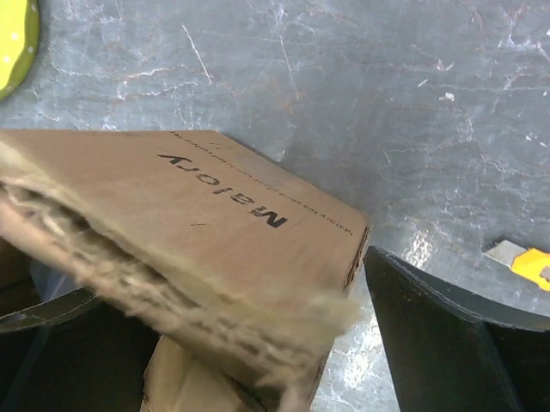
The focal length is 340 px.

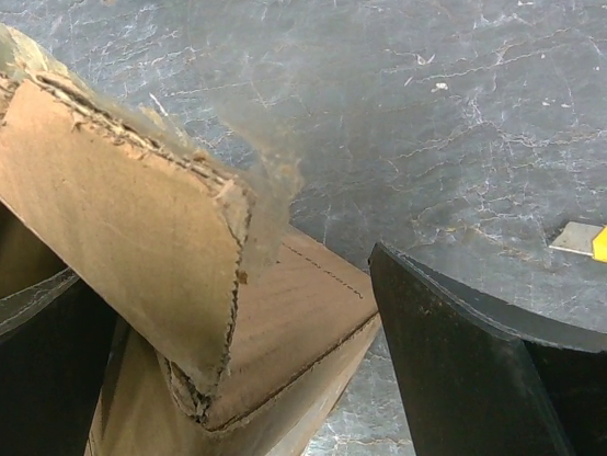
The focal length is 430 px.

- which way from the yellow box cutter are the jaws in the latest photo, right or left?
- left
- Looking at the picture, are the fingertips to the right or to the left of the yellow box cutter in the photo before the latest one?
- left
